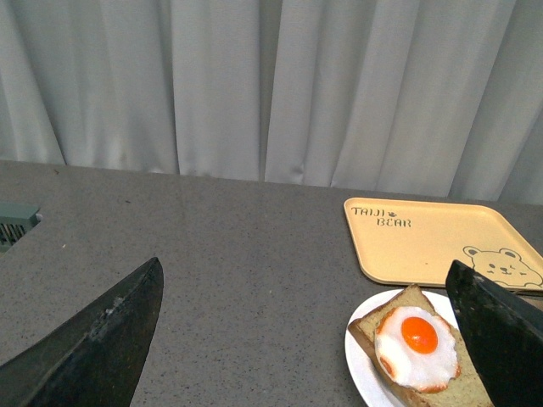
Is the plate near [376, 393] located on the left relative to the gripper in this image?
no
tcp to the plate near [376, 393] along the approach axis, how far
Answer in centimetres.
about 12.0 cm
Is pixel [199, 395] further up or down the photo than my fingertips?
down
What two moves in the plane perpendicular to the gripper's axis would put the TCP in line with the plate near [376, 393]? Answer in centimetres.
9.5 cm to the right; 26.3 cm down
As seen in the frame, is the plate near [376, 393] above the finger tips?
no
